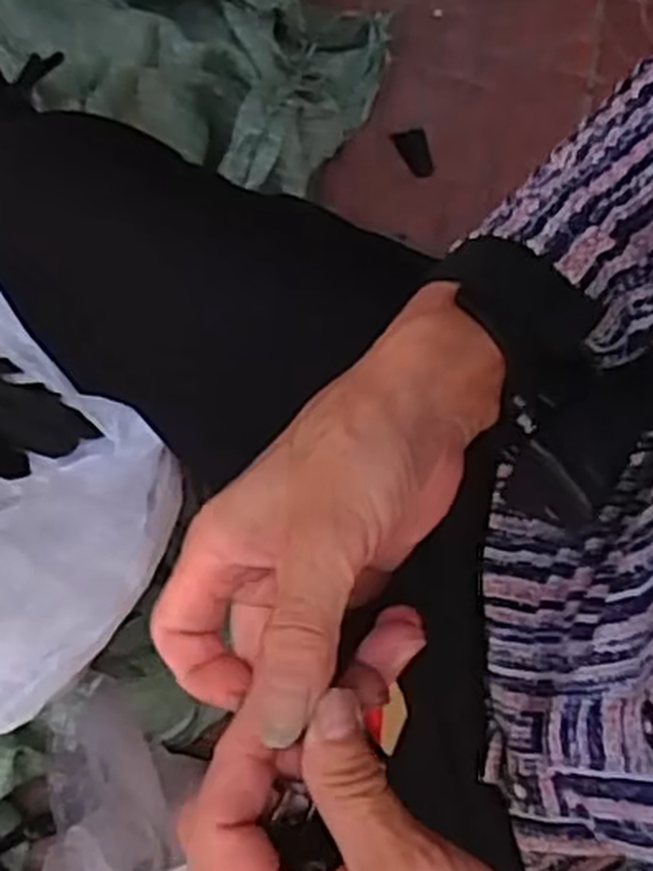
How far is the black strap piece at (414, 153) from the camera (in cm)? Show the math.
Endpoints: (408, 128), (421, 178)
Physical size ≈ 5.2 cm
Size in pixels = √((421 - 408)² + (178 - 128)²) = 52 px
Focal length ≈ 930 px
Depth = focal length · physical size / size in pixels = 930 · 5.2 / 52 = 93.0 cm
